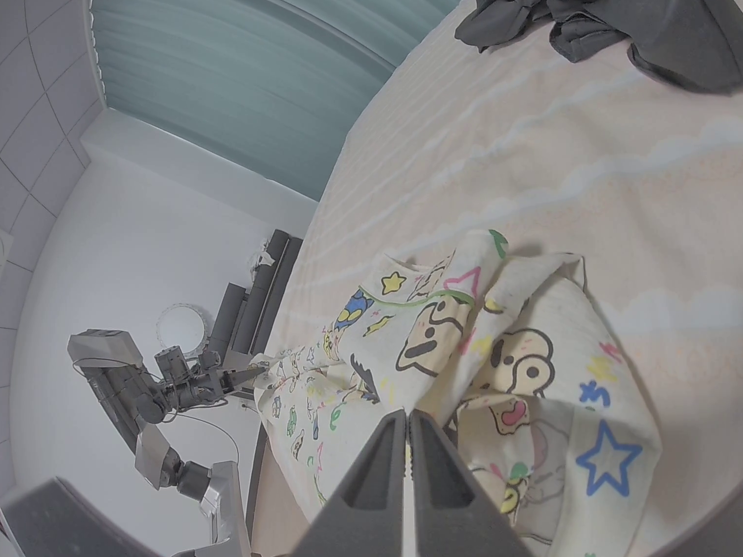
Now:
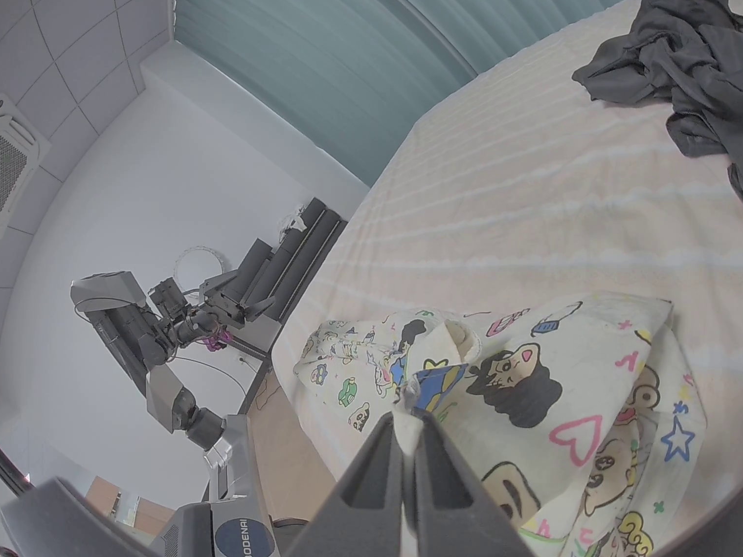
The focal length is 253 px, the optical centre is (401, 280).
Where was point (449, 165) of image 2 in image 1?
[366, 164]
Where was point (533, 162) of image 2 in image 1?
[427, 135]
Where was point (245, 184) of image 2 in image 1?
[205, 232]
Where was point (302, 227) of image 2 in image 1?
[270, 261]
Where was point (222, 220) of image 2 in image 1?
[191, 273]
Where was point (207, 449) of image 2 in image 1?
[200, 500]
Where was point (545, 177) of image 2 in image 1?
[435, 146]
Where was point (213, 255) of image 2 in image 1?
[191, 309]
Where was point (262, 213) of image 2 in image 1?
[228, 258]
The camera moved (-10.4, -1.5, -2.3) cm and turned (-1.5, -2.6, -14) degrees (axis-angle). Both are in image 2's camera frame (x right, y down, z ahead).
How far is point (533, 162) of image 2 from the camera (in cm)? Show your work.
Same point in image 1: (427, 135)
Lens distortion: too large to triangulate
Estimated depth ≈ 34.5 cm
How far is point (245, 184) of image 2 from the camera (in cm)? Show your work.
Same point in image 1: (205, 232)
Lens distortion: too large to triangulate
Estimated depth ≈ 206.1 cm
